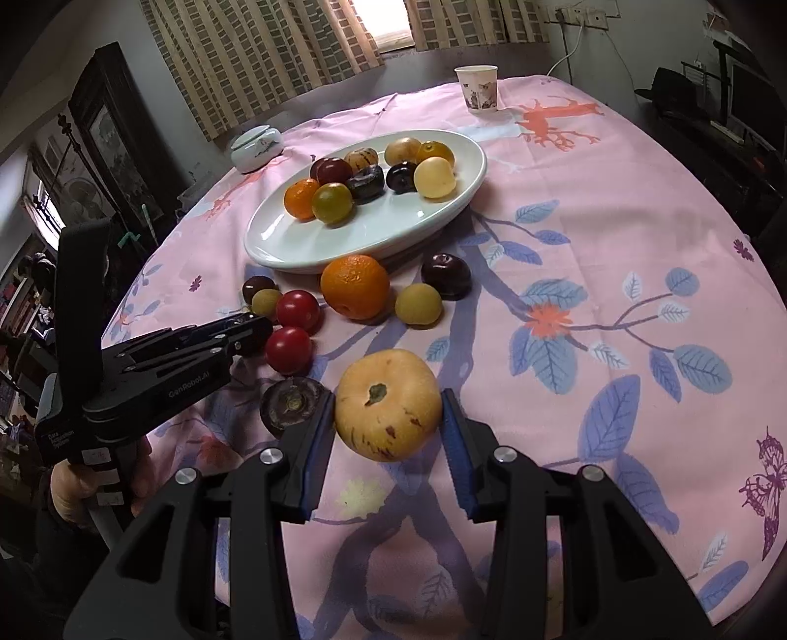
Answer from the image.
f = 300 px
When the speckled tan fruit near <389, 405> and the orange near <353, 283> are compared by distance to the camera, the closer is the speckled tan fruit.
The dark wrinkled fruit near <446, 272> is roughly 33 millimetres across.
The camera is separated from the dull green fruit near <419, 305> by 177 millimetres.
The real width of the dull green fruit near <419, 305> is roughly 28 millimetres.
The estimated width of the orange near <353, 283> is 44 millimetres.
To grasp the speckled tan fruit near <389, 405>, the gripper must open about 40 millimetres.
